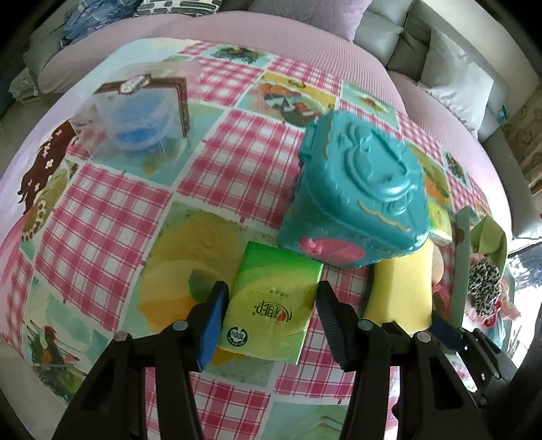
### Quick check: width of the green tissue pack at (271, 301) (cm)? Roughly is fine. Use a full sentence.
From the image, the width of the green tissue pack at (271, 301) is estimated at 5 centimeters.

